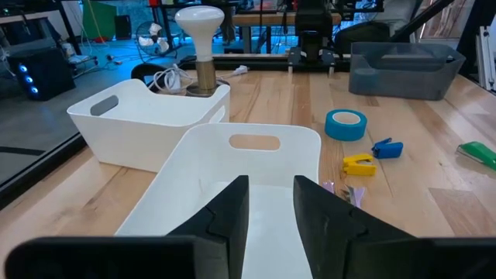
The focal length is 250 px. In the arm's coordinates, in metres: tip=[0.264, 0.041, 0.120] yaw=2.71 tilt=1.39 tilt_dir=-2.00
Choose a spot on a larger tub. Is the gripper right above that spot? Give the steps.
Larger tub: pixel (263, 151)
Spot straight below the gripper: below the picture
Gap right in the picture ≈ 0.001 m
Gap up in the picture ≈ 0.153 m
Picture right, in the arm's axes = (cos(yaw), sin(yaw)) = (cos(2.71), sin(2.71)) = (-0.908, 0.418)
Picture up, in the arm's axes = (-sin(yaw), cos(yaw)) = (-0.418, -0.908)
Move = gap right × picture right + gap up × picture up = 0.001 × (-0.908, 0.418) + 0.153 × (-0.418, -0.908) = (-0.065, -0.139) m
Goal = tip + move = (0.264, 0.041) + (-0.065, -0.139) = (0.199, -0.098) m
Distance to move = √((-0.065)² + (-0.139)²) = 0.153 m
Lined up (within 0.02 m)? 0.153 ≥ 0.02, so no
